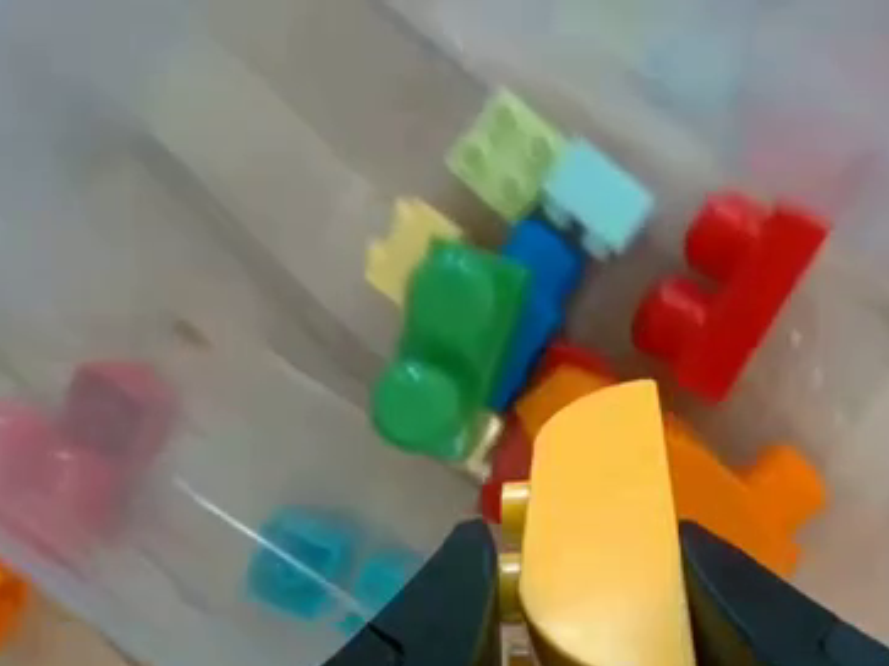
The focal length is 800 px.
Suppose the right side of the image were blacked out. Would the rounded yellow plastic block at <606, 615> be hidden?
A: no
B: yes
=> B: yes
At a constant speed, which of the blue block at <540, 250> or the rounded yellow plastic block at <606, 615> would the camera reach sooner if heading straight for it?
A: the blue block
B: the rounded yellow plastic block
=> B: the rounded yellow plastic block
Under the rule 'ignore the red block at <753, 243> unless it is the nearer of it and the rounded yellow plastic block at <606, 615> to the lens', is the red block at <753, 243> ignored?
A: no
B: yes
=> B: yes
Which way in the image would the red block at <753, 243> need to slide to cover the rounded yellow plastic block at <606, 615>, left or right?
A: left
B: right
=> A: left
Suppose another picture is butted against this photo's left edge. Is the red block at <753, 243> nearer that shared border than the opposite edge?
A: no
B: yes
=> A: no
